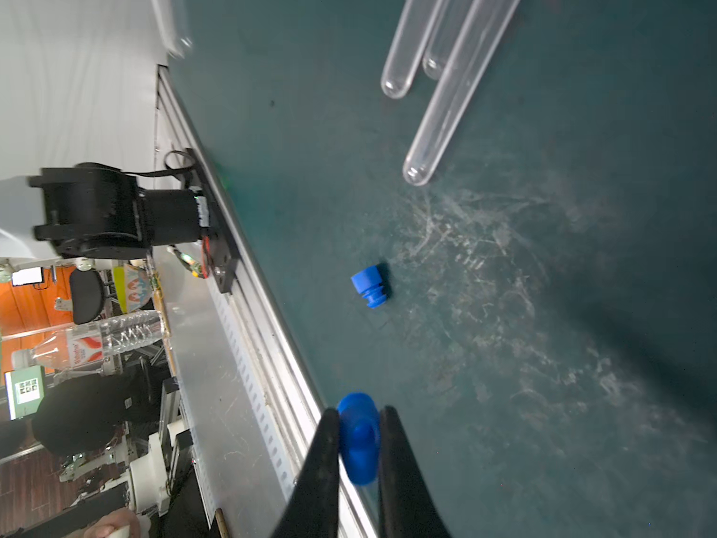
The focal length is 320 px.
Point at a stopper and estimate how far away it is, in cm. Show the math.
Pixel: (359, 442)
Edge pixels: (339, 440), (380, 437)
Size in pixels = √((380 - 339)² + (440 - 437)²) = 41 px
Actual size ≈ 1.1 cm
Distance from the camera = focal length · actual size / size in pixels = 320 · 1.1 / 41 = 8.6 cm
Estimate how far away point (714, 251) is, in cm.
8.9
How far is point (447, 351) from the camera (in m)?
0.158
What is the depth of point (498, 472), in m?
0.144
